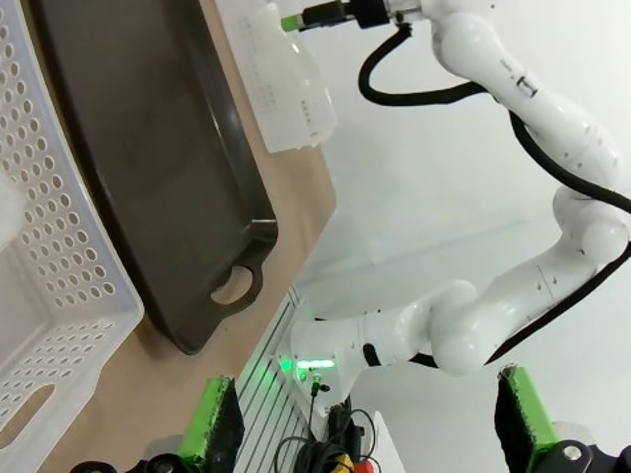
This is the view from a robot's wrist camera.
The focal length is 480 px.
the surface at (x=587, y=350) depth from viewpoint - 5.7 ft.
the surface at (x=344, y=199) depth from viewpoint - 5.7 ft.
the surface at (x=623, y=418) depth from viewpoint - 6.1 ft.
the surface at (x=165, y=158) depth from viewpoint - 1.5 ft.
